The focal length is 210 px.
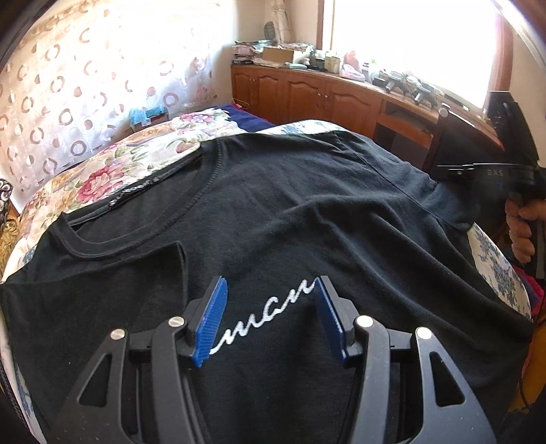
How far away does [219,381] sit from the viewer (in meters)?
0.084

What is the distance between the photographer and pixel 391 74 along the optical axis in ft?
2.798

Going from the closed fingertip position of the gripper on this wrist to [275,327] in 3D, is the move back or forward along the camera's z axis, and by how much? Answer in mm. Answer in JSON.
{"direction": "back", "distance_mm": 22}

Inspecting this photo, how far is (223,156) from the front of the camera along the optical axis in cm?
21.1

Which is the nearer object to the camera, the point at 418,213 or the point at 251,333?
the point at 251,333

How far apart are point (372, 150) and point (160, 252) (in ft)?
0.872

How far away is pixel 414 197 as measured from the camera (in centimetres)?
18.7

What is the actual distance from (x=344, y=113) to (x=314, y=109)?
0.231 metres

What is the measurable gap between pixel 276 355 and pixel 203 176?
0.547ft

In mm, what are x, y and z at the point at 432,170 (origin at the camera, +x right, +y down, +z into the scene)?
(579, -204, 568)

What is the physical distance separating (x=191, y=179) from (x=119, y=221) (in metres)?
0.082

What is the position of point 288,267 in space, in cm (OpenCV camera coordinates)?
(1.1, 2.6, 13.3)

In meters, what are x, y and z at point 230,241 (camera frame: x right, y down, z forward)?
(-0.028, 0.010, 0.143)

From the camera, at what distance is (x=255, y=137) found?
0.228m

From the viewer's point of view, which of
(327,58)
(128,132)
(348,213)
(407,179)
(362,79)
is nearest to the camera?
(348,213)

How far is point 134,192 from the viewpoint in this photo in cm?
17.8

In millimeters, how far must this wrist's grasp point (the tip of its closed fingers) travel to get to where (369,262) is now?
69

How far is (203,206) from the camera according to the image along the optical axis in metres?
0.166

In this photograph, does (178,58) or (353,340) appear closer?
(353,340)

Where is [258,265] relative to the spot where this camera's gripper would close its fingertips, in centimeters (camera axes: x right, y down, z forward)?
(-0.8, -1.0, 0.2)

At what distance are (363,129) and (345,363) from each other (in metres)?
1.256

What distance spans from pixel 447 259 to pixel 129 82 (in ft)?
6.528

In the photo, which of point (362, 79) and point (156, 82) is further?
point (156, 82)

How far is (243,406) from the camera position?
7.6cm

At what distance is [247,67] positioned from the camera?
4.653ft

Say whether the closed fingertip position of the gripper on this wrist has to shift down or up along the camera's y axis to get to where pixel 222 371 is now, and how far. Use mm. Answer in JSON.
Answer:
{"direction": "down", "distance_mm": 40}

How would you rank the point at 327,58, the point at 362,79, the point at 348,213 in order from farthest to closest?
1. the point at 327,58
2. the point at 362,79
3. the point at 348,213
